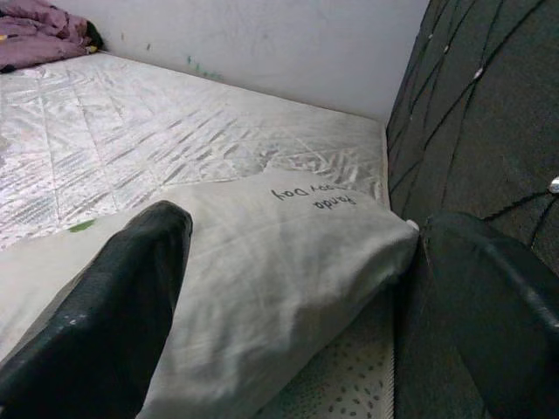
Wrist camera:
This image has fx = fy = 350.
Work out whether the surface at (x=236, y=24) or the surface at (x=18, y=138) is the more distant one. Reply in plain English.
That would be the surface at (x=236, y=24).
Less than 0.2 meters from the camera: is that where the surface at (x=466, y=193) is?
nope
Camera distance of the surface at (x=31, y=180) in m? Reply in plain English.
0.711 meters.
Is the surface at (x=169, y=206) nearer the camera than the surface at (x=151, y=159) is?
yep
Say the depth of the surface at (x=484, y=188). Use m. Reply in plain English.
Roughly 0.373 meters from the viewpoint.
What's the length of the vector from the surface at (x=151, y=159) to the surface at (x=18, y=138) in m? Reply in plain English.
Around 0.304 meters, point to point.
